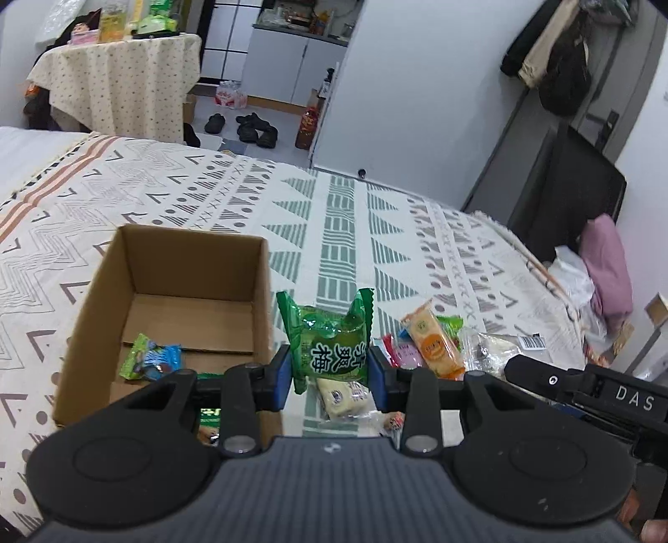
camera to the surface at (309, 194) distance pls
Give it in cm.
Maybe 60.1 centimetres.
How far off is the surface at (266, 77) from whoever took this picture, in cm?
That's 228.8 centimetres.
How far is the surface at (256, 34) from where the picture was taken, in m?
Its depth is about 1.988 metres.
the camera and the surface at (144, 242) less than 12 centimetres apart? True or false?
False
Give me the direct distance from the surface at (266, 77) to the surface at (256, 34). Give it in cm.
Roughly 43.4 centimetres in a straight line.
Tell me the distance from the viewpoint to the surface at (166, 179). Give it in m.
Around 0.529 metres.
